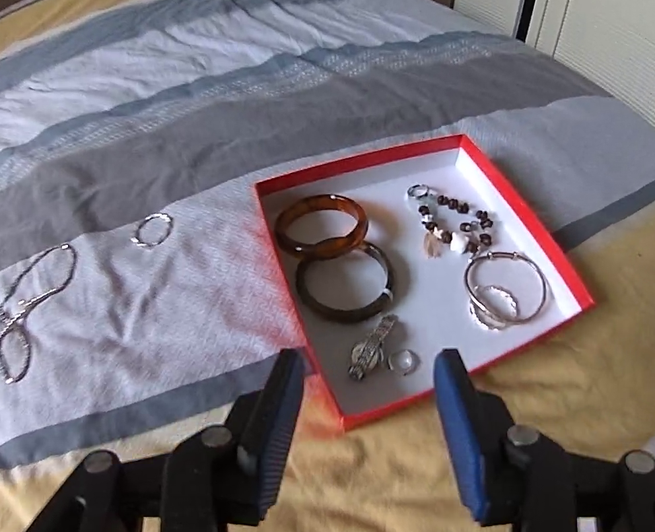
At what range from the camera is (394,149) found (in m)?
0.350

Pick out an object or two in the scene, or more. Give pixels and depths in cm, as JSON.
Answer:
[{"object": "watch", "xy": [372, 354], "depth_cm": 27.5}, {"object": "red tray", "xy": [514, 198], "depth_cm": 31.5}, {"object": "bed", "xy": [177, 73], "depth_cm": 54.9}]

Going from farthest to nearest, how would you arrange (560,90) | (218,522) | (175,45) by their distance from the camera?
1. (175,45)
2. (560,90)
3. (218,522)

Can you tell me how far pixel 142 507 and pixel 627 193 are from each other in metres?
0.501

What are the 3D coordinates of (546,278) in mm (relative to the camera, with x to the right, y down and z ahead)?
(181, 11, 302)

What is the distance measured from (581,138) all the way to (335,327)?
0.398m

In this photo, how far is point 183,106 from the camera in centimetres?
47.9

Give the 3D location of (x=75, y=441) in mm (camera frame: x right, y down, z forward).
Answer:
(-183, 124, 229)

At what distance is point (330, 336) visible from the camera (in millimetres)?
285

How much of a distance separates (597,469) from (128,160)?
0.479 m

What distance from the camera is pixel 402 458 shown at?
23.1 cm

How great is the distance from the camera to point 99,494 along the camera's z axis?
0.060m

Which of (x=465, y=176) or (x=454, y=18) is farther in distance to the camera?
(x=454, y=18)

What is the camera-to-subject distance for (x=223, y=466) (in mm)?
74

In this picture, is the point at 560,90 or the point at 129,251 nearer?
the point at 129,251

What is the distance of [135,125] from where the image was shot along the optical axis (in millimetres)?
457

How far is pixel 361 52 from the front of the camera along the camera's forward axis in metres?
0.559

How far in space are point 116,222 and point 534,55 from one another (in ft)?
2.305
